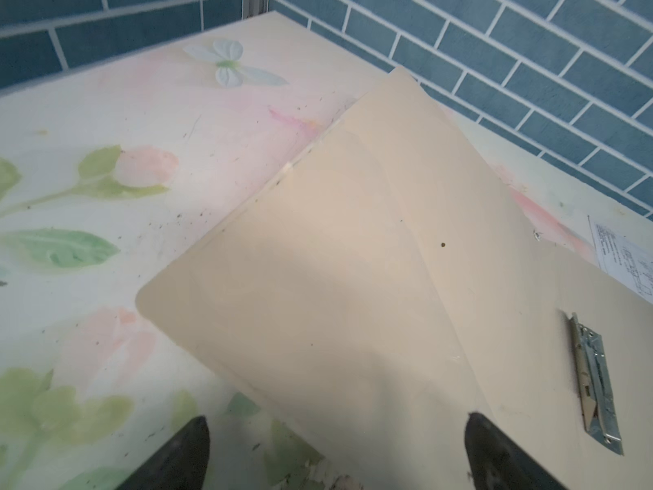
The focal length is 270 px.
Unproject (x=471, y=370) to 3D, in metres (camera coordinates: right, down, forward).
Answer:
(0.093, 0.075, 0.167)

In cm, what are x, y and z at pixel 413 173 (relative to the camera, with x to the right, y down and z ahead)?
(7.4, -5.5, 23.3)

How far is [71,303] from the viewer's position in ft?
0.476

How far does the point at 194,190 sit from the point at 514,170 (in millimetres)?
431

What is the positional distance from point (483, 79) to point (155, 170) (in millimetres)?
500

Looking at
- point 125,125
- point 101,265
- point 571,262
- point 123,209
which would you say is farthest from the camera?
point 571,262

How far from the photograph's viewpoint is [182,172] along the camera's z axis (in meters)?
0.220

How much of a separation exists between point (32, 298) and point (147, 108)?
175mm

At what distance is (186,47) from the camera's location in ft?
1.089

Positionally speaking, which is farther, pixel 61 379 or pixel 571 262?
pixel 571 262

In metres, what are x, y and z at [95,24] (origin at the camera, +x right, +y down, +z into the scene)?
(-0.245, -0.219, 0.320)

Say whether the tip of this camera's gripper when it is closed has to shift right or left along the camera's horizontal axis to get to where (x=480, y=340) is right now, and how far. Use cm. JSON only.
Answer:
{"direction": "right", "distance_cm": 10.5}

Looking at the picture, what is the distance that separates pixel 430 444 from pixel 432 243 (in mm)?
121

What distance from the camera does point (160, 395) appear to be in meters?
0.131

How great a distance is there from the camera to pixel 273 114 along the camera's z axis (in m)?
0.305

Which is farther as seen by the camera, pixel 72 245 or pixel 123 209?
pixel 123 209

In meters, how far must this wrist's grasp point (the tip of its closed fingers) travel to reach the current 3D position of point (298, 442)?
0.056

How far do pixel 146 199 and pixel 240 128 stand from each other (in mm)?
116

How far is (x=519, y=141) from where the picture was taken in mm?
494

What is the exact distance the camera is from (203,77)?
12.12 inches

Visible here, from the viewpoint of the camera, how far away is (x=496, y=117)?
19.17 inches

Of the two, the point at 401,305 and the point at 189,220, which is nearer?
the point at 401,305

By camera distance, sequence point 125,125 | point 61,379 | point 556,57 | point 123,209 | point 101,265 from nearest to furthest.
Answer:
point 61,379, point 101,265, point 123,209, point 125,125, point 556,57

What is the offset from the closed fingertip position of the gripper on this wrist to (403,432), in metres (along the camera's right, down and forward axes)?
(0.038, 0.034, 0.045)

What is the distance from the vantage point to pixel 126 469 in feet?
0.368

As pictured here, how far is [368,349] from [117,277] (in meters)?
0.147

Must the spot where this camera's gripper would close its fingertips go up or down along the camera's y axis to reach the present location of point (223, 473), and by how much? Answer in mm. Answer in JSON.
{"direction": "down", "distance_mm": 38}
